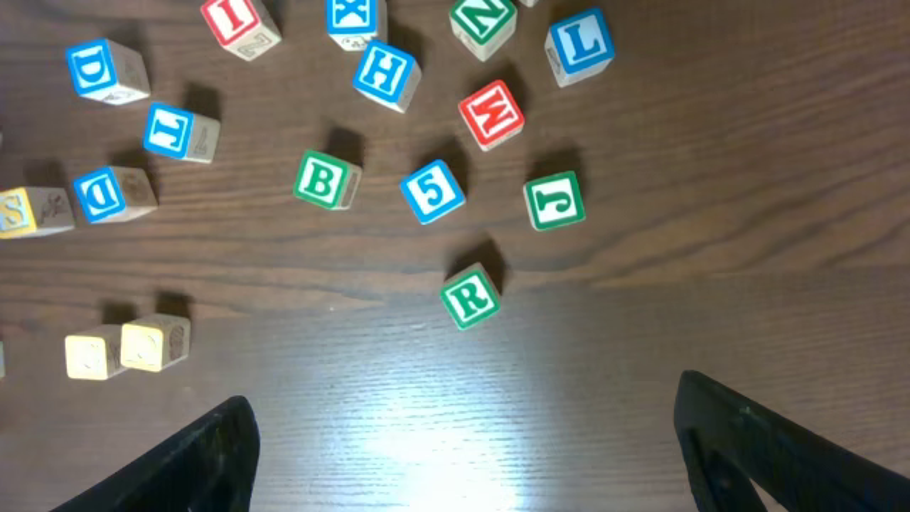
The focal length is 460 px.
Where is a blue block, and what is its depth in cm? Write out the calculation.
Position in the image: (431, 189)
Edges: (409, 205), (455, 179)
Size in the image = √((455 - 409)² + (205 - 179)²) = 53 px
Actual size ≈ 3.2 cm
Distance = focal length · actual size / size in the image = 460 · 3.2 / 53 = 27.8 cm
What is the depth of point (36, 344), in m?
0.353
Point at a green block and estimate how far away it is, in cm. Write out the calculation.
Position in the image: (469, 293)
Edges: (448, 311), (492, 284)
Size in the image = √((492 - 448)² + (311 - 284)²) = 52 px
Actual size ≈ 3.2 cm
Distance = focal length · actual size / size in the image = 460 · 3.2 / 52 = 28.3 cm
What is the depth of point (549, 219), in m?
0.278
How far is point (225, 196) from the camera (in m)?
0.326
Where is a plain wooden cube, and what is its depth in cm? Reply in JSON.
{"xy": [157, 334], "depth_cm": 31.0}
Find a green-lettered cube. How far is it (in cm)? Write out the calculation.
Position in the image: (330, 175)
Edges: (317, 205), (336, 158)
Size in the image = √((336 - 317)² + (205 - 158)²) = 51 px
Actual size ≈ 3.2 cm
Distance = focal length · actual size / size in the image = 460 · 3.2 / 51 = 28.9 cm
